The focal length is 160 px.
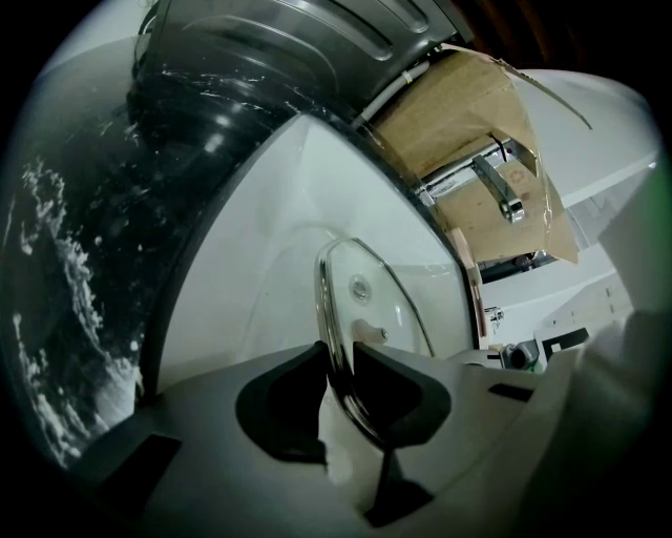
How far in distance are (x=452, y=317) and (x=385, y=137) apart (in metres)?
0.440

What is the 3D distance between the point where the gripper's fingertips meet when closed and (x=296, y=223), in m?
0.154

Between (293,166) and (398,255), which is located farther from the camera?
(398,255)

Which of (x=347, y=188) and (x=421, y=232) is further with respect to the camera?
(x=421, y=232)

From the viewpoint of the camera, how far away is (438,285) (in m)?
0.355

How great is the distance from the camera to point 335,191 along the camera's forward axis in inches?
8.26

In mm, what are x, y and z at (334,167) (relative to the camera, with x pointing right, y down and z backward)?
(-3, -126, -182)

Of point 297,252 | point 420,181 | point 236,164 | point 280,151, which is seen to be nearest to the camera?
point 236,164

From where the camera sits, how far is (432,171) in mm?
243

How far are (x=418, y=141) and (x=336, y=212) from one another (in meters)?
0.211

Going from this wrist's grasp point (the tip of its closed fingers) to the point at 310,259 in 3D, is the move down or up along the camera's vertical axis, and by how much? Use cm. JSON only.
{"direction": "up", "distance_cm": 6.4}

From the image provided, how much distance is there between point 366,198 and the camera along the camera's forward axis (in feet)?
0.717

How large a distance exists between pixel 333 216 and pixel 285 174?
0.381ft

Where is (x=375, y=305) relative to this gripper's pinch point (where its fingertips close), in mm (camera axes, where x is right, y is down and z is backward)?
(70, 24, -197)

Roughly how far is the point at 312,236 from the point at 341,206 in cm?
6.4

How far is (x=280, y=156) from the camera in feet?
0.371

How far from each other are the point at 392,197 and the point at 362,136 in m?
0.096

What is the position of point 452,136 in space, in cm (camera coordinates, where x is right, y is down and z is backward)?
(19.8, -22.4, -18.8)

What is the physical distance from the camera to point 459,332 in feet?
0.964

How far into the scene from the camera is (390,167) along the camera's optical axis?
0.169m

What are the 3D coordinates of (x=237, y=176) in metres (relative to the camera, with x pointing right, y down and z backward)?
(-0.037, -0.034, -0.049)

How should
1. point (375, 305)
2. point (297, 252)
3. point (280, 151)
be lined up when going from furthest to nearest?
1. point (375, 305)
2. point (297, 252)
3. point (280, 151)

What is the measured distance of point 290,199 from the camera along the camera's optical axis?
0.576 ft

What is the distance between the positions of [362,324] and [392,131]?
394mm

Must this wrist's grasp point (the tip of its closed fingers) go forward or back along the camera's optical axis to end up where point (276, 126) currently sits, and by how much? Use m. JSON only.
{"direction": "back", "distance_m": 0.045}

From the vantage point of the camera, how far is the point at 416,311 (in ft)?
1.152

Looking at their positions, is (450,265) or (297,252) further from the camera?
(450,265)
